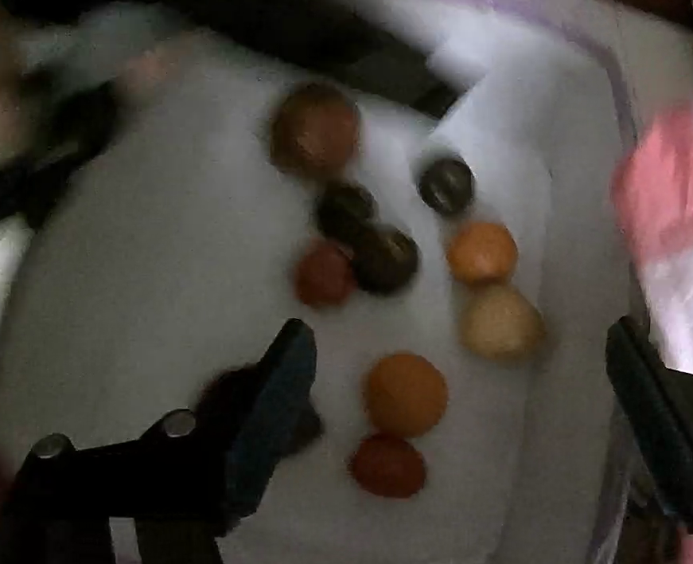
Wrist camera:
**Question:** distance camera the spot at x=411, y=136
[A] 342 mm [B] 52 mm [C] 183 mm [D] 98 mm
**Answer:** A

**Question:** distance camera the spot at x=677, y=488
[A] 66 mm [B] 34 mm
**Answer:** A

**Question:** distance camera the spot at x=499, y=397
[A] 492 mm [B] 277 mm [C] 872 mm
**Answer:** B

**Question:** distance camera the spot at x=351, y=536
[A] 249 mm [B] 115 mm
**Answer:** A

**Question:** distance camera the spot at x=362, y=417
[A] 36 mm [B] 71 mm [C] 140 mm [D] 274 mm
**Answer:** D

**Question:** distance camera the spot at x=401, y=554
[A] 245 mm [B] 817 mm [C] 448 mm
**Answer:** A

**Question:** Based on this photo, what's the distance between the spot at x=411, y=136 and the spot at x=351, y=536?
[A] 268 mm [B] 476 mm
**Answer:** A

